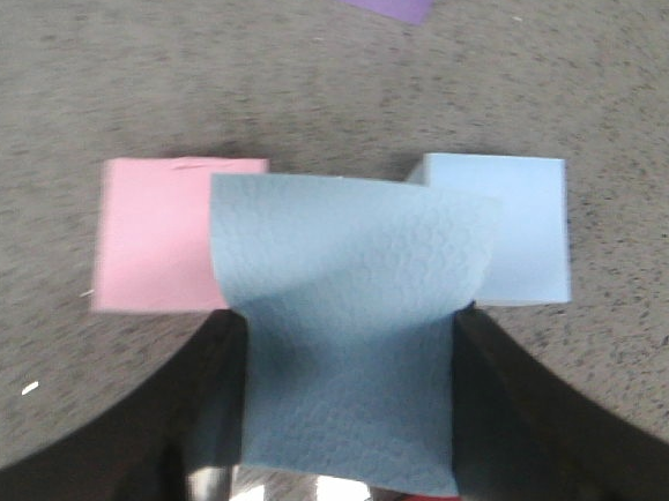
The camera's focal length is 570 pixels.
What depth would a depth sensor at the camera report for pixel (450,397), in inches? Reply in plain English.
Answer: Looking through the camera, pixel (450,397) is about 4.6 inches away.
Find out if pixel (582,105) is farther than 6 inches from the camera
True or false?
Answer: true
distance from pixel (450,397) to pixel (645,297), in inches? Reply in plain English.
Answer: Straight-line distance, pixel (450,397) to pixel (645,297): 9.0 inches.
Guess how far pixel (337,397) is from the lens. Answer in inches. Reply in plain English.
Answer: In this image, the depth of pixel (337,397) is roughly 4.6 inches.
